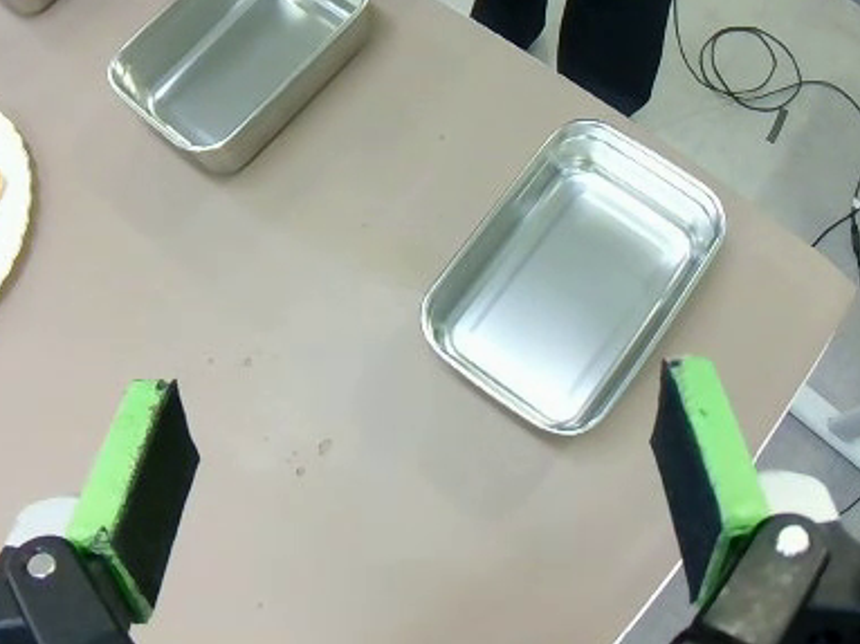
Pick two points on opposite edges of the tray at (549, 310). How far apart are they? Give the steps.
True size ≈ 13.7 cm
Edge pixels: (491, 213), (660, 336)
Apparent size = √((660 − 491)² + (336 − 213)²) = 209 px
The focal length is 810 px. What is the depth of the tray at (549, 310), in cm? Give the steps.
Depth = focal length × true size ÷ apparent size = 810 × 13.7 ÷ 209 = 53.1 cm
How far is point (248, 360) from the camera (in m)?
0.529
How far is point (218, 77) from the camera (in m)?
0.620
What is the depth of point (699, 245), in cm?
50.8
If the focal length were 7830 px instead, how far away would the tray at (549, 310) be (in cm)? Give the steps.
Depth = focal length × true size ÷ apparent size = 7830 × 13.7 ÷ 209 = 513.3 cm
